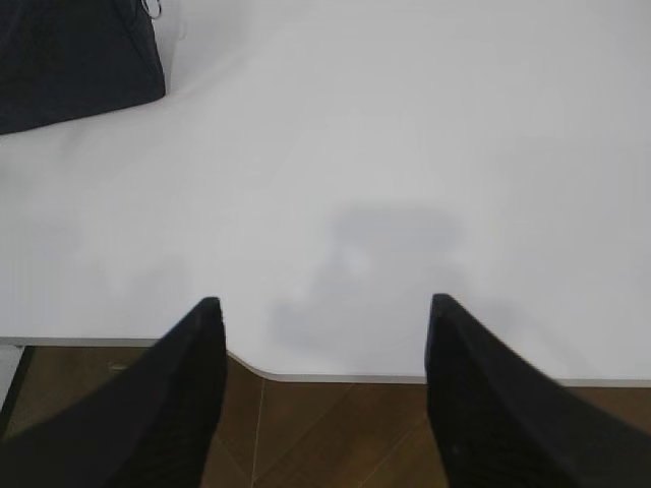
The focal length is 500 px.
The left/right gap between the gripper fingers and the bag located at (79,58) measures 0.206 meters to the left.
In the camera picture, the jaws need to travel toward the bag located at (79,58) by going up.
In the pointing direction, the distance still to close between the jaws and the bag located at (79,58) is 0.369 meters.
